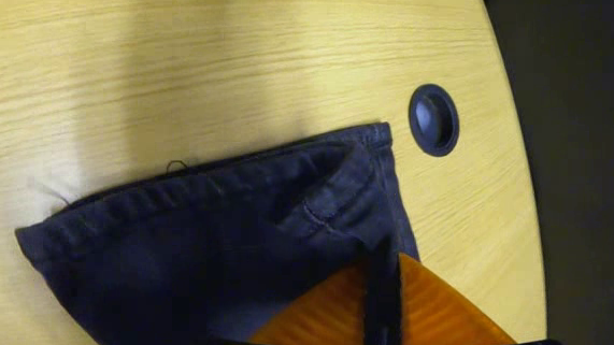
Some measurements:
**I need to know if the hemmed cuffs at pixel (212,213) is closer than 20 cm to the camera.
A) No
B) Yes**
B) Yes

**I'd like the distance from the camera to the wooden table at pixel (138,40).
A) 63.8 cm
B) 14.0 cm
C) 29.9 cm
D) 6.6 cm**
B) 14.0 cm

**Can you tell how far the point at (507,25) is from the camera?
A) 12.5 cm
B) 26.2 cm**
B) 26.2 cm

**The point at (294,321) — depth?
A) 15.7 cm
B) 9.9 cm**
B) 9.9 cm

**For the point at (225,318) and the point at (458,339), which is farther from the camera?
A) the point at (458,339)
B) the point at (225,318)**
B) the point at (225,318)

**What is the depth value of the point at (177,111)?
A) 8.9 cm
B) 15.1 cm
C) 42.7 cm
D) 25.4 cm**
B) 15.1 cm

